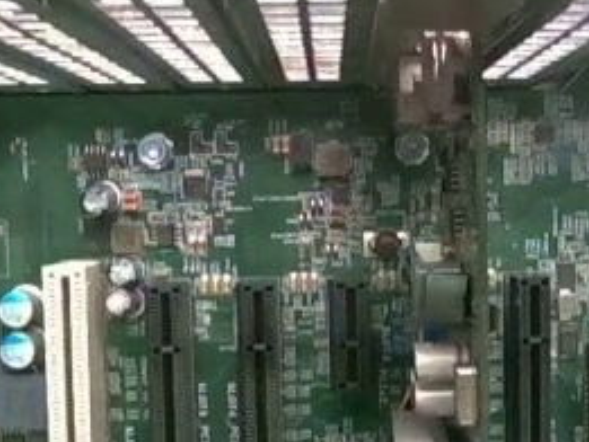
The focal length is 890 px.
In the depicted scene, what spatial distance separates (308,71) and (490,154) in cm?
5.3

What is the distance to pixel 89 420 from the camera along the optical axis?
196 mm

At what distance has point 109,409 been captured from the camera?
207 mm

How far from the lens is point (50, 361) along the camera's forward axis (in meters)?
0.195

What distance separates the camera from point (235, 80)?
0.191 m

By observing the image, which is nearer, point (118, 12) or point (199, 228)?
point (118, 12)

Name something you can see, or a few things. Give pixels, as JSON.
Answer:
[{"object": "gpu", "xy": [434, 429]}]

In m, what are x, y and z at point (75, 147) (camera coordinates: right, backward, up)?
(-0.049, -0.207, 0.017)

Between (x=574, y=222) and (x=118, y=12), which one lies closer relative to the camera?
(x=118, y=12)

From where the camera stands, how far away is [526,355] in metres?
0.196

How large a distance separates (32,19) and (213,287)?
94mm

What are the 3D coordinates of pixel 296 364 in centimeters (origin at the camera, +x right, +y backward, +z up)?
(0.1, -20.6, -3.3)

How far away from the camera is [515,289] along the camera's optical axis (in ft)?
0.655

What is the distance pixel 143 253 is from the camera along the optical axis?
0.207m

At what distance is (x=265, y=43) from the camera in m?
0.146

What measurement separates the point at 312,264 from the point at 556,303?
0.058 metres

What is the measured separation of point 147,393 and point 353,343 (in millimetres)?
49
